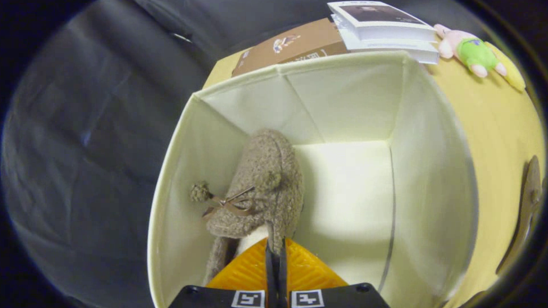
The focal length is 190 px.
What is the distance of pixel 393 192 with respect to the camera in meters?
0.195

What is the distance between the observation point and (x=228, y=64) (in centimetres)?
57.2

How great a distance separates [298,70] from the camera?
5.43 inches

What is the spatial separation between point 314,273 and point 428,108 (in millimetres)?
136

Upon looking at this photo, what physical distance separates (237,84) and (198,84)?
69.5 centimetres

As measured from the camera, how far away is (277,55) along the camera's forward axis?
0.338 m

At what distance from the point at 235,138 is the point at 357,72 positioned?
0.171m

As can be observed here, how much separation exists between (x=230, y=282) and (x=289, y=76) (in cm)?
17.3

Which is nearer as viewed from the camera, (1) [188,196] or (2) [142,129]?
(1) [188,196]

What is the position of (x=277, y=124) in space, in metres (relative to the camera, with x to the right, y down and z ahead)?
(0.004, -0.043, 0.234)

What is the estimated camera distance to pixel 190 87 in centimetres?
69.3

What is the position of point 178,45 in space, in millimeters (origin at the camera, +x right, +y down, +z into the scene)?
(-415, -557, 597)

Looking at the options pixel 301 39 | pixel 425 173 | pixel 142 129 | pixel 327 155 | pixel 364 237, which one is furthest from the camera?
pixel 142 129

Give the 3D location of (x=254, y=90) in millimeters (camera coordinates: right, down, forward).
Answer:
(-18, -71, 171)

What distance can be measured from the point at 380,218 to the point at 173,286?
0.252 m

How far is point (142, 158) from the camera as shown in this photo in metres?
0.522

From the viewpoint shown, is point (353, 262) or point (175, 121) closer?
point (353, 262)

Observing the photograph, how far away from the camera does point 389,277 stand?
0.145 metres

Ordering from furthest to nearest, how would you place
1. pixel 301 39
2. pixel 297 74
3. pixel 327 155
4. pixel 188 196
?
1. pixel 301 39
2. pixel 327 155
3. pixel 188 196
4. pixel 297 74

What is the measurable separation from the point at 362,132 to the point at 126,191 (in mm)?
657

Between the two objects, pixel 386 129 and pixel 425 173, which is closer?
pixel 425 173

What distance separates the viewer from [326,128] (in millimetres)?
226

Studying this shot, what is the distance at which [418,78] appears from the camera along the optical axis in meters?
0.086
